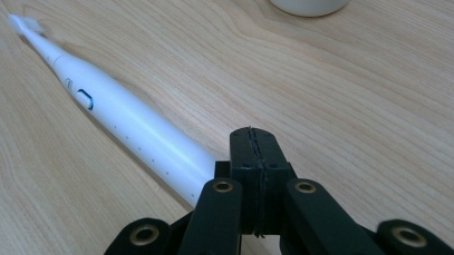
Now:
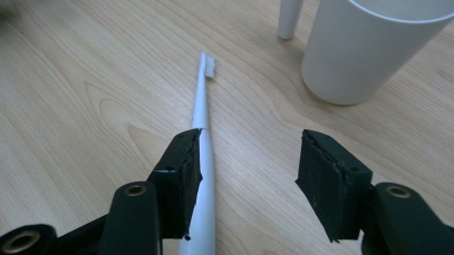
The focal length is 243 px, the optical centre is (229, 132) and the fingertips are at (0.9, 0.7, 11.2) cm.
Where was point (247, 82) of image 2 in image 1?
[203, 1]
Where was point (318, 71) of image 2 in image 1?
out of view
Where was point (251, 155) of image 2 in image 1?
[199, 66]
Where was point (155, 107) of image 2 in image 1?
[96, 24]
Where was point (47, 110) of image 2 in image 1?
out of view
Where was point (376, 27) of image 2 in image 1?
out of view
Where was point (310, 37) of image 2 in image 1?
out of view
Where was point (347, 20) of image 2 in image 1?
out of view
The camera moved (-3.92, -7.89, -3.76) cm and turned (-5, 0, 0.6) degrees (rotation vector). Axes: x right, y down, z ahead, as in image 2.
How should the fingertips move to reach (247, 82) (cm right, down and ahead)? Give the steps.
In image 1: (203, 1)
Lens distortion: small
With the camera's turn undone = (203, 1) rotated by (5, 0, -0.6) degrees = (200, -27)
Parallax in y = -27 − 82 = -109 px
Pixels from centre = -27 − 132 = -159 px
Depth = (focal length × move down − pixels from centre × move ahead) / parallax = (243 × (-7.89) − (-159) × (-3.76)) / (-109) = (-1917.27 − 597.84) / (-109) = -2515.11 / (-109) = 23.1 cm
Right of the camera = (x − centre x) × depth / focal length = (247 − 229) × 23.1 / 243 = 1.7 cm
Down from the camera = (y − centre y) × depth / focal length = (82 − 132) × 23.1 / 243 = -4.8 cm
From the fingertips = (right, down, depth) − fingertips = (1.7, -4.8, 23.1) − (0.9, 0.7, 11.2) = (0.8, -5.5, 11.9) cm
Between the fingers? no
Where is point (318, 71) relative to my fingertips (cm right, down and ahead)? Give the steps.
In image 1: out of view, so can't triangulate
Depth by eye ≈ 19.0 cm
Right of the camera = (x − centre x) × depth / focal length = (318 − 229) × 19.0 / 243 = 7.0 cm
Down from the camera = (y − centre y) × depth / focal length = (71 − 132) × 19.0 / 243 = -4.8 cm
From the fingertips = (right, down, depth) − fingertips = (7.0, -4.8, 19.0) − (0.9, 0.7, 11.2) = (6.1, -5.5, 7.8) cm
Between the fingers? no
